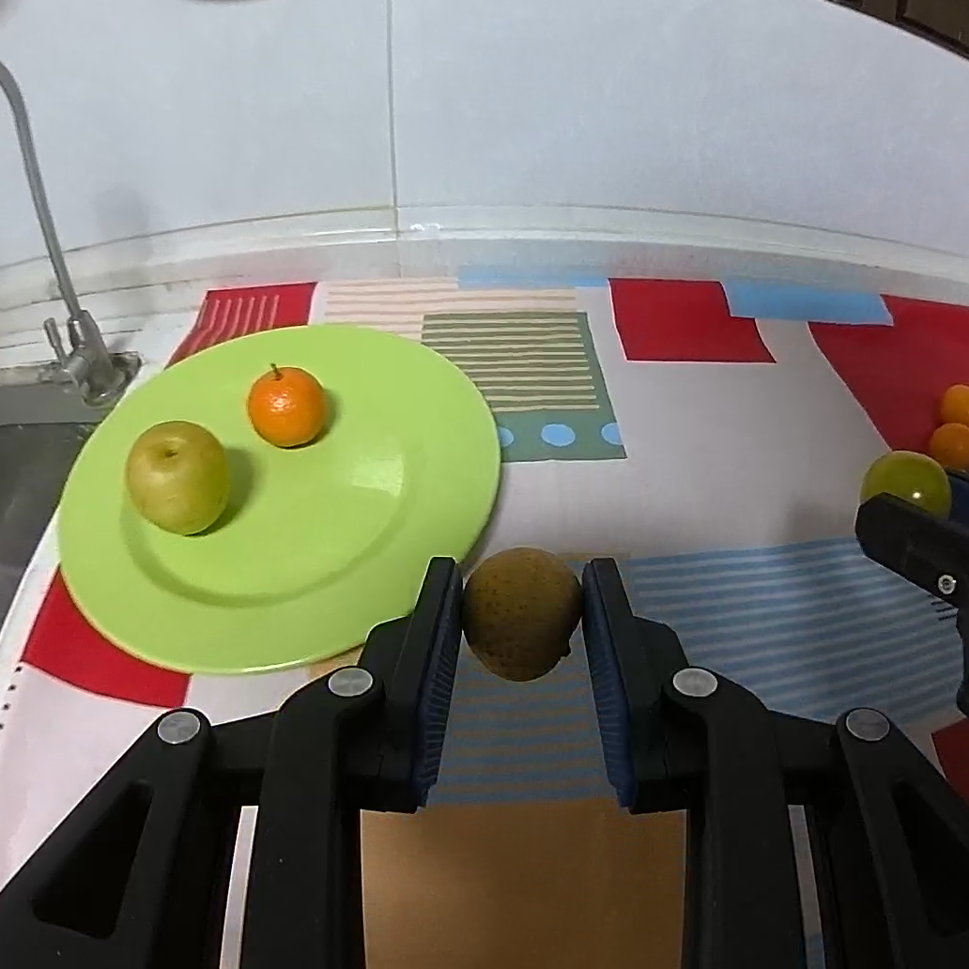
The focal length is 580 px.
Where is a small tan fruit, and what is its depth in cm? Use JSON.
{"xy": [519, 592], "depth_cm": 11.1}
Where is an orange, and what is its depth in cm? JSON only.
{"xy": [284, 406], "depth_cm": 25.7}
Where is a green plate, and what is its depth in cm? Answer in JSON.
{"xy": [321, 546], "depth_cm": 23.2}
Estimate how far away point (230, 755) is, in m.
0.07
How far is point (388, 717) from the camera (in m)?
0.07
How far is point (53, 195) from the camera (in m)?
0.32
